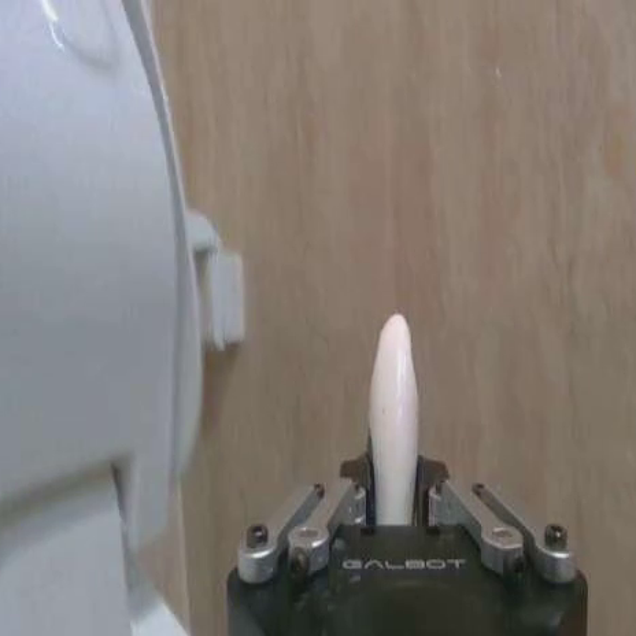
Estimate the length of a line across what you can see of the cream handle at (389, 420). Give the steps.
Physical span ≈ 2.1 cm
Edges: (369, 420), (418, 420)
Span in pixels = 418 − 369 = 49 px
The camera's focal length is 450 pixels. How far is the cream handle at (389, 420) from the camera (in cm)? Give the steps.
Distance from the camera = focal length × physical span / span in pixels = 450 × 2.1 / 49 = 19.3 cm
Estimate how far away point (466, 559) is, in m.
0.12
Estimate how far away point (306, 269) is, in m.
0.53
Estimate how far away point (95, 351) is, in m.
0.19
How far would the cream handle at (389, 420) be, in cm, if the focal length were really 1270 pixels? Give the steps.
Distance from the camera = focal length × physical span / span in pixels = 1270 × 2.1 / 49 = 54.4 cm
